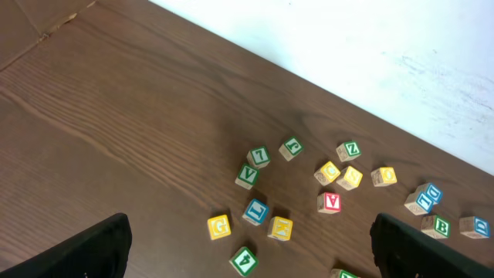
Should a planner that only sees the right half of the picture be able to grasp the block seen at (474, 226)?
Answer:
yes
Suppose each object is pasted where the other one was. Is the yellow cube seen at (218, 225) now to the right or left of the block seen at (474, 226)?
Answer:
right
